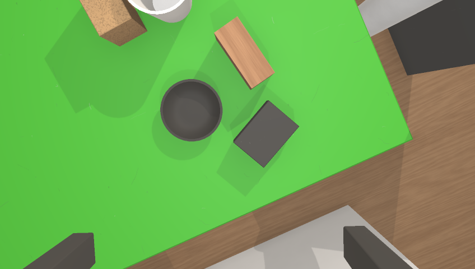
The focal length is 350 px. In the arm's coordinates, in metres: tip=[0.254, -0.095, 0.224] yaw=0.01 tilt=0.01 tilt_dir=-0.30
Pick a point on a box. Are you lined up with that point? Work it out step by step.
Box: at (114, 19)
Where the gripper would land: (231, 145)
Error right in the picture ≈ -0.119 m
Error up in the picture ≈ 0.145 m
Picture right, in the arm's axes = (cos(yaw), sin(yaw)) = (cos(0.01), sin(0.01)) = (1.000, 0.010)
Picture up, in the arm's axes = (-sin(yaw), cos(yaw)) = (-0.010, 1.000)
Move = error right × picture right + error up × picture up = -0.119 × (1.000, 0.010) + 0.145 × (-0.010, 1.000) = (-0.120, 0.144) m
Target = tip + move = (0.254, -0.095) + (-0.120, 0.144) = (0.134, 0.049) m
Distance to move = √((-0.120)² + 0.144²) = 0.187 m
Lined up (within 0.02 m)? 0.187 ≥ 0.02, so no
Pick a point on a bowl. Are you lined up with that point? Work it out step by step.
Bowl: at (191, 110)
Where the gripper would land: (231, 145)
Error right in the picture ≈ -0.050 m
Error up in the picture ≈ 0.047 m
Picture right, in the arm's axes = (cos(yaw), sin(yaw)) = (cos(0.01), sin(0.01)) = (1.000, 0.010)
Picture up, in the arm's axes = (-sin(yaw), cos(yaw)) = (-0.010, 1.000)
Move = error right × picture right + error up × picture up = -0.050 × (1.000, 0.010) + 0.047 × (-0.010, 1.000) = (-0.050, 0.046) m
Target = tip + move = (0.254, -0.095) + (-0.050, 0.046) = (0.204, -0.049) m
Distance to move = √((-0.050)² + 0.046²) = 0.068 m
Lined up (within 0.02 m)? 0.068 ≥ 0.02, so no
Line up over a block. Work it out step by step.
Block: at (265, 133)
Where the gripper would land: (231, 145)
Error right in the picture ≈ 0.042 m
Error up in the picture ≈ 0.017 m
Picture right, in the arm's axes = (cos(yaw), sin(yaw)) = (cos(0.01), sin(0.01)) = (1.000, 0.010)
Picture up, in the arm's axes = (-sin(yaw), cos(yaw)) = (-0.010, 1.000)
Move = error right × picture right + error up × picture up = 0.042 × (1.000, 0.010) + 0.017 × (-0.010, 1.000) = (0.042, 0.017) m
Target = tip + move = (0.254, -0.095) + (0.042, 0.017) = (0.296, -0.078) m
Distance to move = √(0.042² + 0.017²) = 0.045 m
Lined up already (within 0.02 m)? 0.045 ≥ 0.02, so no
